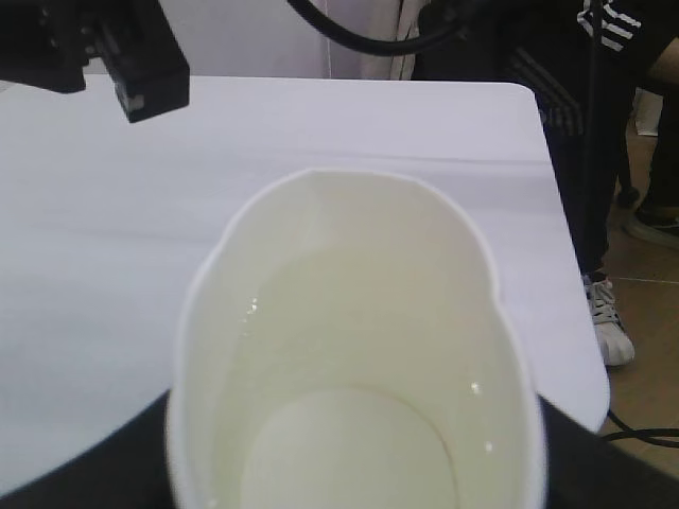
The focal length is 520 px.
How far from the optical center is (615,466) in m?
0.069

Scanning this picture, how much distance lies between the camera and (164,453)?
0.074m

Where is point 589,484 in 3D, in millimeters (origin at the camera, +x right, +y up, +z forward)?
(31, -30, 65)

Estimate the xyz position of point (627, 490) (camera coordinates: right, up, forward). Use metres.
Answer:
(0.035, -0.030, 0.063)

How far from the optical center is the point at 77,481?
6.7cm

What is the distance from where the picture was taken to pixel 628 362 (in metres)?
1.055

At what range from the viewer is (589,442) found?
76mm

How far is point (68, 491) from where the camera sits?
0.211ft

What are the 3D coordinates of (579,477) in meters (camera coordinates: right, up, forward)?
(0.030, -0.030, 0.066)

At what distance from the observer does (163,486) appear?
6.6cm

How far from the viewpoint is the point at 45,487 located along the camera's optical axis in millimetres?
65

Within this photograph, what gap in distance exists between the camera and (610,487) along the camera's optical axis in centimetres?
6.4
